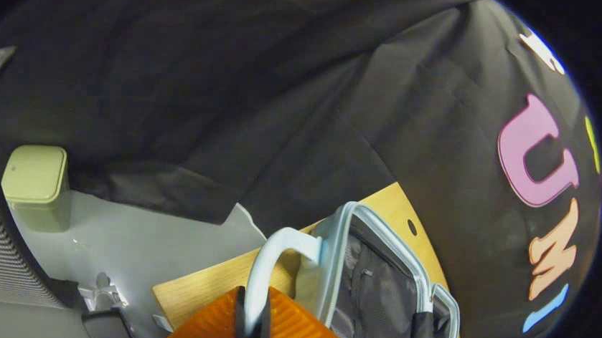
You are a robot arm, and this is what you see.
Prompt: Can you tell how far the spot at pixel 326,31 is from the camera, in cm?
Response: 49.7

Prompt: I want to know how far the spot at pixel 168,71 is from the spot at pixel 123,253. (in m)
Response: 0.777

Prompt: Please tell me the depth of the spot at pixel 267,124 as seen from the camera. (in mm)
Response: 736

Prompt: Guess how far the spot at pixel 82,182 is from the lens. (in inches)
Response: 22.2

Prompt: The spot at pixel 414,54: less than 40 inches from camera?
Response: yep

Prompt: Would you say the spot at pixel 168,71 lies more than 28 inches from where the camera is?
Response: nope

